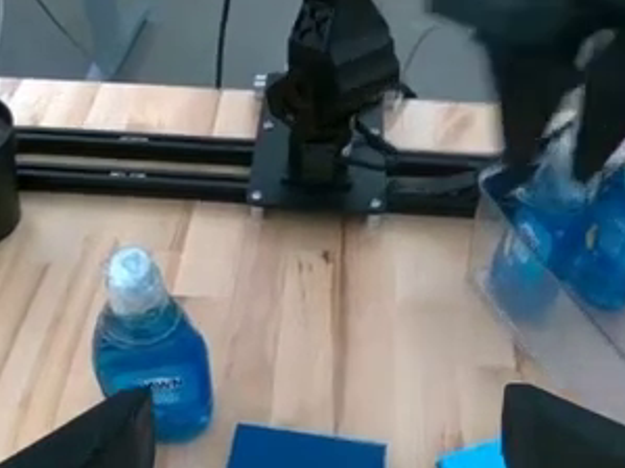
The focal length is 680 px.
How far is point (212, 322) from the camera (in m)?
0.548
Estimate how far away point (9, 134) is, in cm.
55.3
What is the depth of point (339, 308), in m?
0.558
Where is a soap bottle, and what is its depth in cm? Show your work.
Position in the image: (540, 245)
Endpoints: (518, 317), (567, 132)
Size in the image = √((567 − 518)² + (317 − 132)²) = 191 px
Real size ≈ 14.1 cm
Depth = focal length × real size ÷ size in the image = 680 × 14.1 ÷ 191 = 50.2 cm
